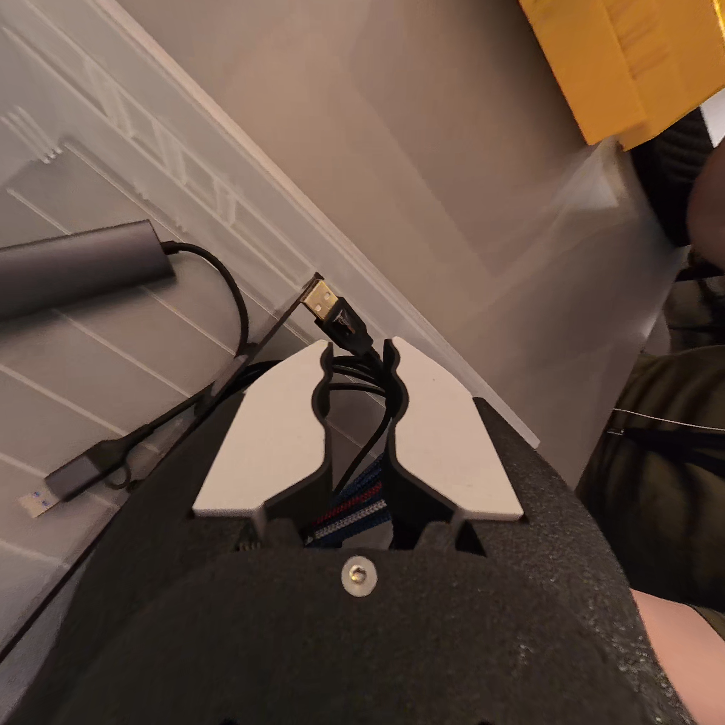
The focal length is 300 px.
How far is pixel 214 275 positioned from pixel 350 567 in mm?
178

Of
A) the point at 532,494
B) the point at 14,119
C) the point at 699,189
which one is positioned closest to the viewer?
the point at 532,494

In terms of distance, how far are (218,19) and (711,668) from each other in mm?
547

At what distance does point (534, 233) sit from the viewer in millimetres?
289

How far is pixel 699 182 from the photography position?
347mm

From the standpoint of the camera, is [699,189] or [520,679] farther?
[699,189]

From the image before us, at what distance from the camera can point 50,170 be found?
15.0 cm

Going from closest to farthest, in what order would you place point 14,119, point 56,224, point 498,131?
1. point 14,119
2. point 56,224
3. point 498,131

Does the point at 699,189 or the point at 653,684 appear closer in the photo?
the point at 653,684

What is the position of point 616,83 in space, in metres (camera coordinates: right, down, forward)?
(0.219, -0.242, 0.263)

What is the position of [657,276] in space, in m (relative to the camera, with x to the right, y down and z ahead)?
(0.370, -0.107, 0.381)

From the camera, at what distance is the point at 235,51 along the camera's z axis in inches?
7.13

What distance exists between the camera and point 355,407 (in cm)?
22.2

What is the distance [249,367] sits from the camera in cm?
18.0

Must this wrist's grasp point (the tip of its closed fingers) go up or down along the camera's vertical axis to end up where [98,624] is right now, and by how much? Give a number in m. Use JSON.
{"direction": "down", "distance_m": 0.049}

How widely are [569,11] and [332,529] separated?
0.42 meters

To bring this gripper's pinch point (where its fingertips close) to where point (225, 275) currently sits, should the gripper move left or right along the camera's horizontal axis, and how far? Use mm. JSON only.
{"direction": "left", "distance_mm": 77}

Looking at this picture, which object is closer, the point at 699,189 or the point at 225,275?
the point at 225,275

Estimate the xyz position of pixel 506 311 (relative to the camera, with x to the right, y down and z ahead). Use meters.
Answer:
(0.132, -0.047, 0.280)

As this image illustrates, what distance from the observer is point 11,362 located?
148 millimetres

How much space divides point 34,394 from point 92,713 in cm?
17.6

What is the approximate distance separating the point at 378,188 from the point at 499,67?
170 millimetres

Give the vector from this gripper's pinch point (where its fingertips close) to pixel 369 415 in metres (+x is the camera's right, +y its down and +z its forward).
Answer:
(0.006, 0.048, 0.083)

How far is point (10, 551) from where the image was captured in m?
0.15

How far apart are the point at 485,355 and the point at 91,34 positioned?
0.916 feet

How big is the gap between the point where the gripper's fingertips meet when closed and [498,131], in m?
0.26

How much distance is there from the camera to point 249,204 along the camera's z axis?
0.12 metres
